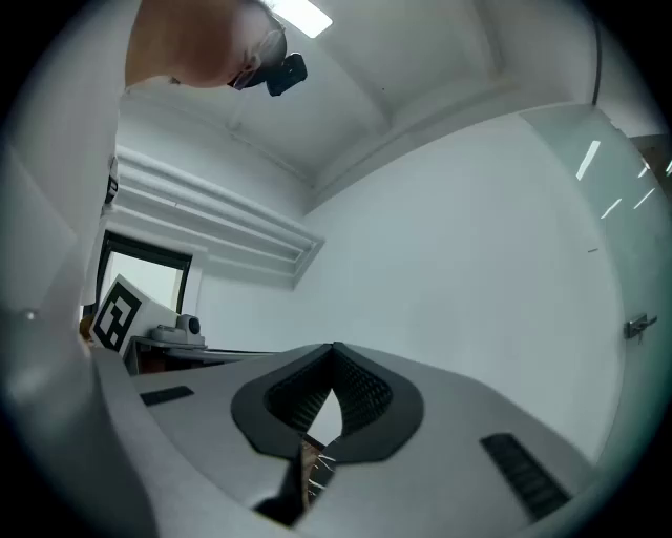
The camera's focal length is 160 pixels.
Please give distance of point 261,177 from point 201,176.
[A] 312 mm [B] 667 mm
[B] 667 mm

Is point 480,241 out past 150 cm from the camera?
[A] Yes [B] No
[B] No

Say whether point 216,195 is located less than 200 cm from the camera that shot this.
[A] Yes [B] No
[A] Yes

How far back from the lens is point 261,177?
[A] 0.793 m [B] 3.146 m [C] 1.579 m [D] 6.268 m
[C] 1.579 m

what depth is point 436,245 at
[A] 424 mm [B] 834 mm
[B] 834 mm

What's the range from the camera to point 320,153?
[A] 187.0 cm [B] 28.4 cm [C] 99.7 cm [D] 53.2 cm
[A] 187.0 cm

